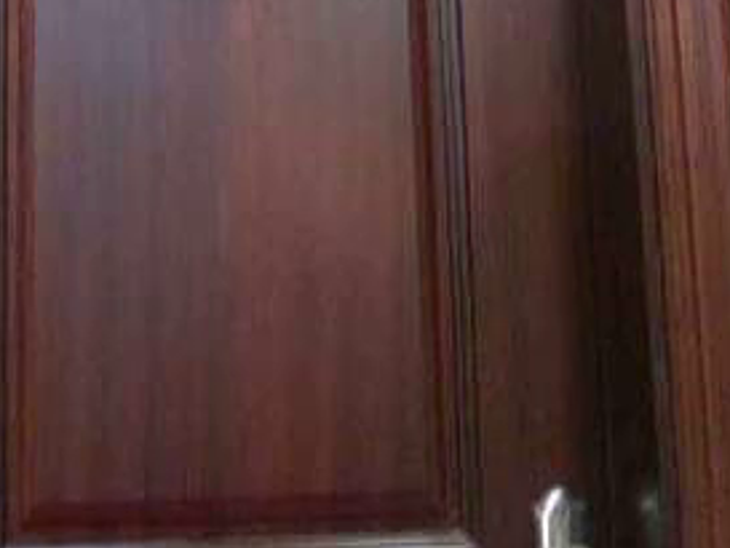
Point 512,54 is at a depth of 843mm.
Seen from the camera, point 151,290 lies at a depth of 773mm.
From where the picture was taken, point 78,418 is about 748mm away.
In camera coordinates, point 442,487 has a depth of 781mm.
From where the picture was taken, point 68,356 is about 754mm away.
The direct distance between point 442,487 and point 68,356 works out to 347mm.
